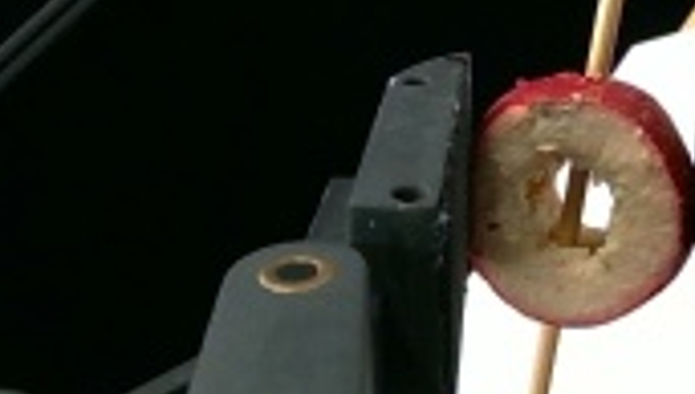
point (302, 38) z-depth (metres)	1.372
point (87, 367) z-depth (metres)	1.284
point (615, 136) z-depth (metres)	0.104
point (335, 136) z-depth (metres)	1.391
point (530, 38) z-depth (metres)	1.505
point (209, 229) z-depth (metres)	1.331
